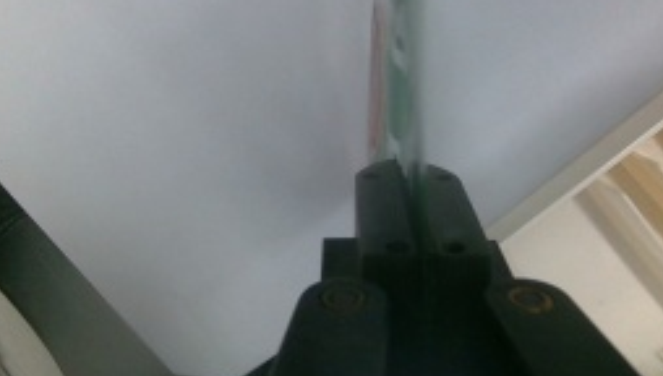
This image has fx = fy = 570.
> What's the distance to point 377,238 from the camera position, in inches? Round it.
It's 3 in away.
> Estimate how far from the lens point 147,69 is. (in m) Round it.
Somewhere near 0.31 m.
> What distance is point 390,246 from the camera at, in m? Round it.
Roughly 0.09 m from the viewpoint.
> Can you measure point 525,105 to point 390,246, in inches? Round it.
roughly 9 in
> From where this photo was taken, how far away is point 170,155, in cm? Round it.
Depth: 32 cm.
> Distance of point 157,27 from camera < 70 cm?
Yes.
